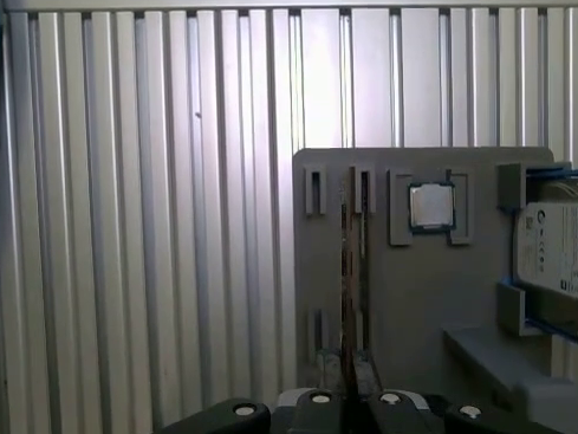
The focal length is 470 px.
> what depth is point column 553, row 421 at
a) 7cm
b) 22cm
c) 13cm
b
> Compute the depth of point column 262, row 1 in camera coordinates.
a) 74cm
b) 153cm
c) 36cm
c
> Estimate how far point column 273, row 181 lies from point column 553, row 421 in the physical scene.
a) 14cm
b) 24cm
b
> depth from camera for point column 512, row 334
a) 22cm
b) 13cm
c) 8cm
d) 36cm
d
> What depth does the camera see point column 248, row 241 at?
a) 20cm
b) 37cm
b
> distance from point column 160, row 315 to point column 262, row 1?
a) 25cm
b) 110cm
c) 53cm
a
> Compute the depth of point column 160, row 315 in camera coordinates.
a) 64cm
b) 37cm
b
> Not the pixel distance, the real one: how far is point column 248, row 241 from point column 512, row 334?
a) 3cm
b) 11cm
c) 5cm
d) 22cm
d
